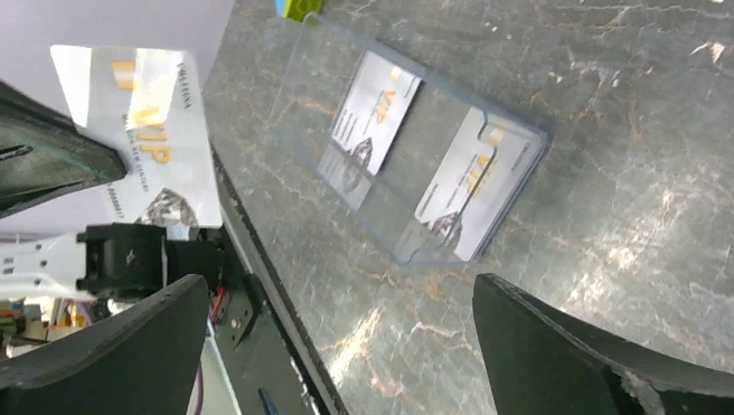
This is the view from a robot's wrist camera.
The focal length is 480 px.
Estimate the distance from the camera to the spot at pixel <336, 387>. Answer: ~39.6 cm
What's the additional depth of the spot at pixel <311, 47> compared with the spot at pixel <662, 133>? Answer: ~23.5 cm
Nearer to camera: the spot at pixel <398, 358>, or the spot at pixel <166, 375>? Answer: The spot at pixel <166, 375>
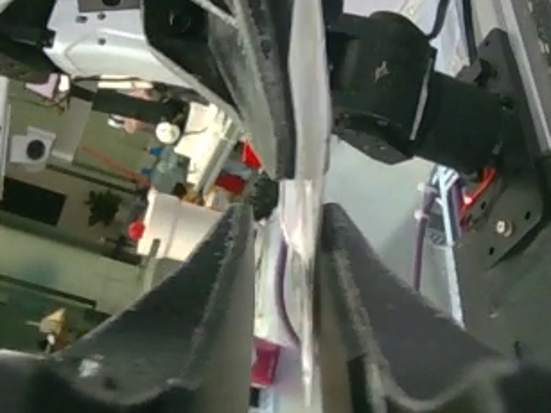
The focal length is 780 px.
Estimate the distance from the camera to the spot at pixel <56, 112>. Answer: ~96.1 cm
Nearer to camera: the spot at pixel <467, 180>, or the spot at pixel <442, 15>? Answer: The spot at pixel <467, 180>
